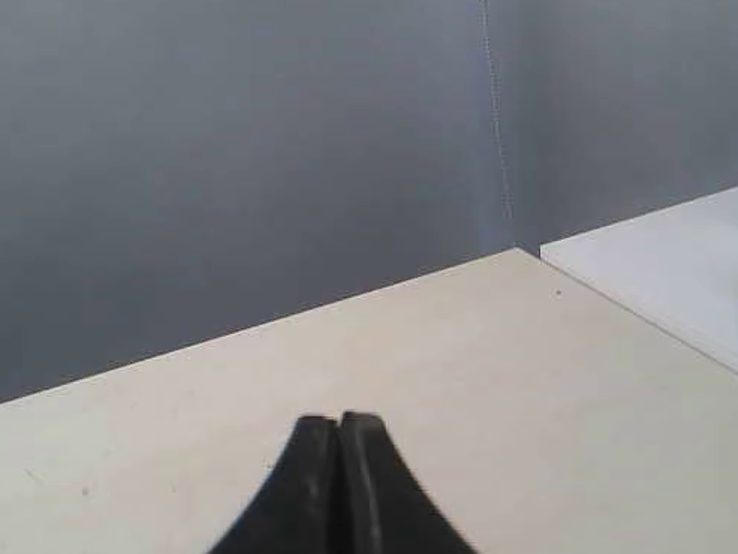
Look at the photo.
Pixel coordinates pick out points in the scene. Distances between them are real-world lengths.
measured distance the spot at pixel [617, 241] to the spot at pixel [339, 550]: 693 mm
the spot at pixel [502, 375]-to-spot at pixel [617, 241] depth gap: 177 mm
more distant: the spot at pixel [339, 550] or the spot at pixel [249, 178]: The spot at pixel [249, 178]
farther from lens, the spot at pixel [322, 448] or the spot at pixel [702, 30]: The spot at pixel [702, 30]
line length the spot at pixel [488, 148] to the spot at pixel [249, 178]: 281 mm
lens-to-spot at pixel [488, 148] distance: 866 mm
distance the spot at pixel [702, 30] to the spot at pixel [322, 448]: 907 mm
